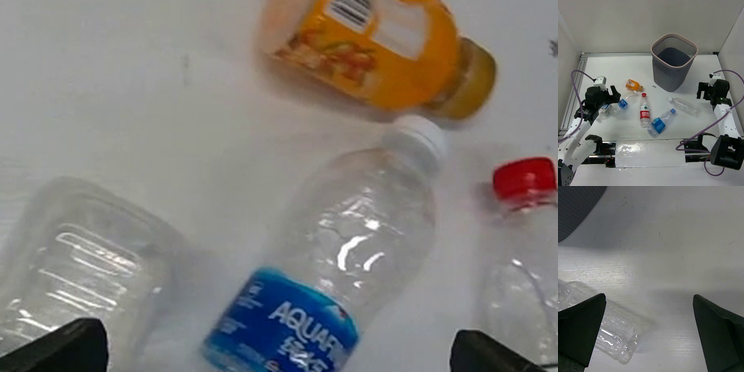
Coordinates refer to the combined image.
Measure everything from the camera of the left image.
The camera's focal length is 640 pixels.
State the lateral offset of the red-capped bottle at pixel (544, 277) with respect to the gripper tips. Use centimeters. right: 12.9 centimeters
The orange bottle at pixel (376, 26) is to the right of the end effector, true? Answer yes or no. yes
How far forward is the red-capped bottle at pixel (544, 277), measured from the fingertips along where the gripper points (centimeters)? 12.1 centimeters
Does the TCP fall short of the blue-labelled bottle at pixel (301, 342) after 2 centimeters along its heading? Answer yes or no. yes
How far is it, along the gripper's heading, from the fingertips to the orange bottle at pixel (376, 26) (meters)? 0.172 meters
